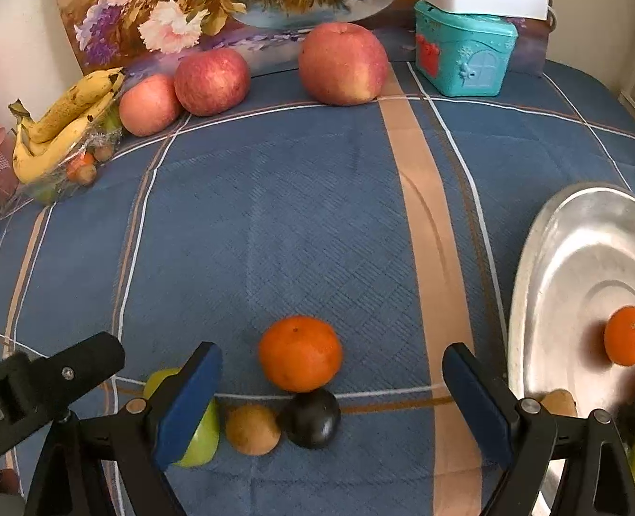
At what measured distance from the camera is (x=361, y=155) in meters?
0.186

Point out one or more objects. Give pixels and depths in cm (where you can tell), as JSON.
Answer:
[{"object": "metal plate", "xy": [569, 234], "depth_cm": 13.1}, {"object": "green fruit", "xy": [199, 437]}, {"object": "brown fruit", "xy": [559, 402], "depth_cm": 9.1}]

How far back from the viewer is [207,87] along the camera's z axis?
8.51 inches

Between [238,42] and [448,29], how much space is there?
0.699 ft

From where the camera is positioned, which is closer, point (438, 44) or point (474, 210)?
point (474, 210)

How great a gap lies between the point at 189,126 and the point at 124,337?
0.668 feet

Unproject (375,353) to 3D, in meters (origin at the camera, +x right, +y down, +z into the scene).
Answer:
(0.028, 0.046, 0.134)

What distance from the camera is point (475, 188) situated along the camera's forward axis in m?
0.159

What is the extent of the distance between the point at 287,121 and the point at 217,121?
7.4cm

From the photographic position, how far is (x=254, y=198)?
7.31 inches

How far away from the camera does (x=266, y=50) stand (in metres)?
0.254

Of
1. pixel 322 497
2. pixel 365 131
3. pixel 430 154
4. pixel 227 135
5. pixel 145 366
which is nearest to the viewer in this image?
pixel 322 497

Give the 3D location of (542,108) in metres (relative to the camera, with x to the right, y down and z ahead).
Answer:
(0.227, -0.156, 0.201)

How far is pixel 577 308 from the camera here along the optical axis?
121mm

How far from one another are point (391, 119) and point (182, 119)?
216 mm

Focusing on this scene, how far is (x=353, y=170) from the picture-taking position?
0.180 metres

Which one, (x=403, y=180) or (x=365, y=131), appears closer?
(x=403, y=180)

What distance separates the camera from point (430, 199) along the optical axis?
0.526 ft
